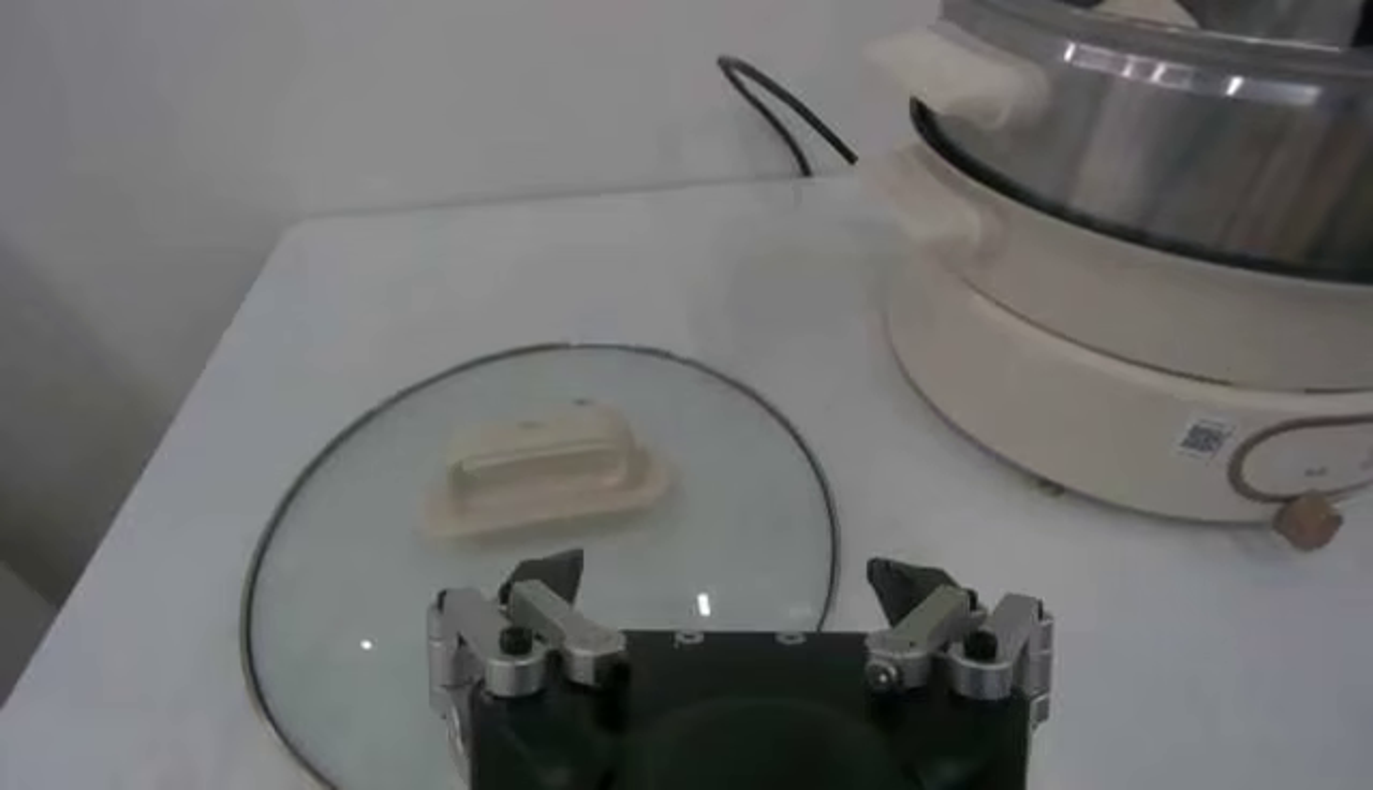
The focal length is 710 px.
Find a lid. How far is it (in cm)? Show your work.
Location: (713, 559)
Edge pixels: (246, 666), (793, 428)
Span in pixels = √((793 − 246)² + (666 − 428)²) = 597 px
Physical span ≈ 29.2 cm
Distance = focal length × physical span ÷ span in pixels = 710 × 29.2 ÷ 597 = 34.7 cm
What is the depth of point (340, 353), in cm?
46.9
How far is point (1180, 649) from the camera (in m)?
0.314
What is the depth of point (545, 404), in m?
0.422
